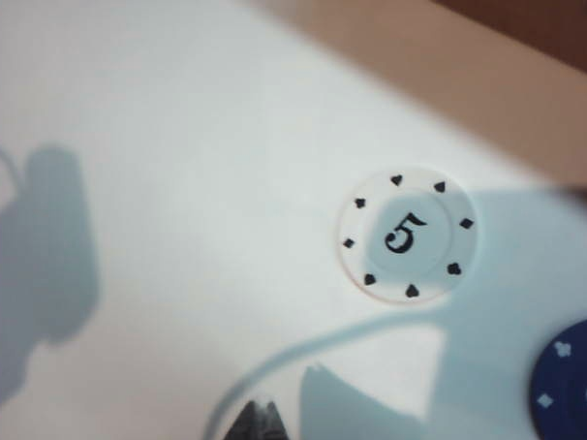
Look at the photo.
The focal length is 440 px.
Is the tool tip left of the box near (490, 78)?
Yes.

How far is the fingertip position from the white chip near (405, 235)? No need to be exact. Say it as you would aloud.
Sixty millimetres.

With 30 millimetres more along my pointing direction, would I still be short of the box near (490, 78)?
Yes.

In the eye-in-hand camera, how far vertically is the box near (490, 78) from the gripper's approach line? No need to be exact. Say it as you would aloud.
Up by fifty-three millimetres.

